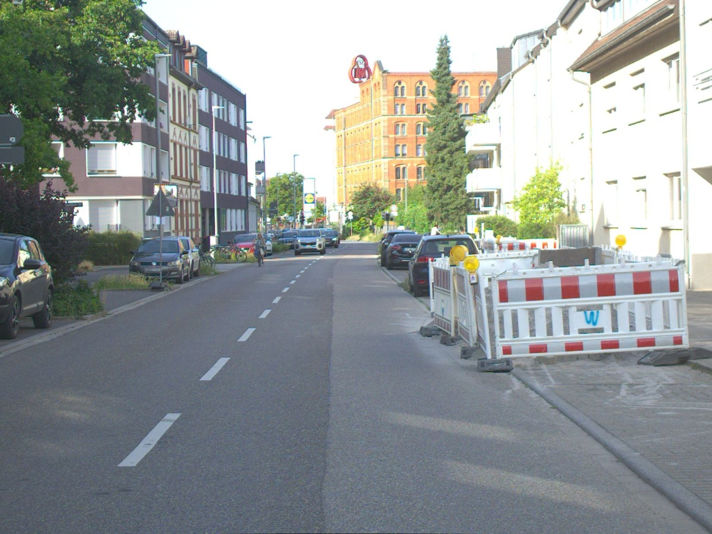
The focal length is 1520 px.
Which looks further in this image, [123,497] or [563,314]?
[563,314]

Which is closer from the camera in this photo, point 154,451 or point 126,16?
point 154,451

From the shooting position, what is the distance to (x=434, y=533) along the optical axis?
796 centimetres

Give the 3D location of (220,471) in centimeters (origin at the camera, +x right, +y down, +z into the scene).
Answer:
(-88, 132, 991)

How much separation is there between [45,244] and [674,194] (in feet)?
58.0

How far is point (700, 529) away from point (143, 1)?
5469 centimetres

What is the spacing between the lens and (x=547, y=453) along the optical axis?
35.4ft

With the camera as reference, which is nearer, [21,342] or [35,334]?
[21,342]

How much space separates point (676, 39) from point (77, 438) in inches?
1093

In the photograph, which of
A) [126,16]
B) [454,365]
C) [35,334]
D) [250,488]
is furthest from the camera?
[126,16]

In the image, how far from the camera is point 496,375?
658 inches

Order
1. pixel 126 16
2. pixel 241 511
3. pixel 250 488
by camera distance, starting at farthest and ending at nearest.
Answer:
1. pixel 126 16
2. pixel 250 488
3. pixel 241 511

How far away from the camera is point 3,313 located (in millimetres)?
20572

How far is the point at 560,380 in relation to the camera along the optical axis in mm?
15766

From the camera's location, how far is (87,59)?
61716 mm

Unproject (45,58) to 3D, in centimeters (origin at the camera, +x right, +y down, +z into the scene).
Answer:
(-1227, -819, 6006)

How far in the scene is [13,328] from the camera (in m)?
22.8

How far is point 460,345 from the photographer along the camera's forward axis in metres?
20.9

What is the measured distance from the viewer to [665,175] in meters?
38.1

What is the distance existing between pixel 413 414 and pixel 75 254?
58.3ft

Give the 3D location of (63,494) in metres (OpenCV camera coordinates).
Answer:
(-1.74, 1.34, 9.05)

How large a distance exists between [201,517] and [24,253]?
55.7ft

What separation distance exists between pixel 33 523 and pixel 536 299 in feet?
31.9
